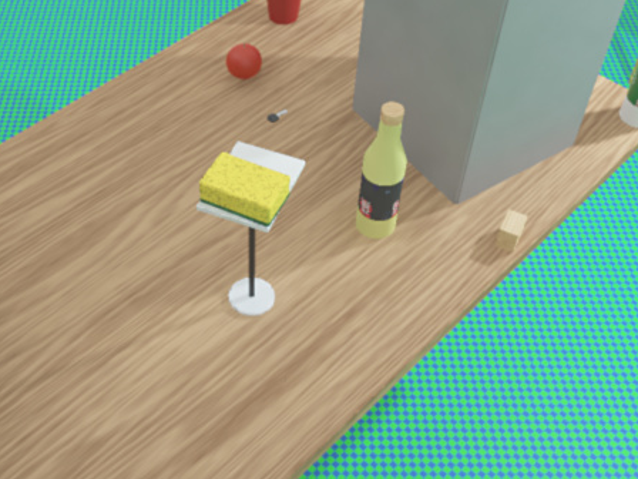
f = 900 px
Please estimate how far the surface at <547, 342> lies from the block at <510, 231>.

Looks like 86cm.

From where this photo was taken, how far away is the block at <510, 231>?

The depth is 134cm.

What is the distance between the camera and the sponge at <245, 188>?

The depth is 105cm.

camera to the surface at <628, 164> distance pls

Approximately 254cm.

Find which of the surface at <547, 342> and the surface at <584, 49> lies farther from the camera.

Looks like the surface at <547, 342>.

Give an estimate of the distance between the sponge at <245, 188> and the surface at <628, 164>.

About 176cm, straight-line.

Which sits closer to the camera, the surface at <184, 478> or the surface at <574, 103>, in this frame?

The surface at <184, 478> is nearer the lens.

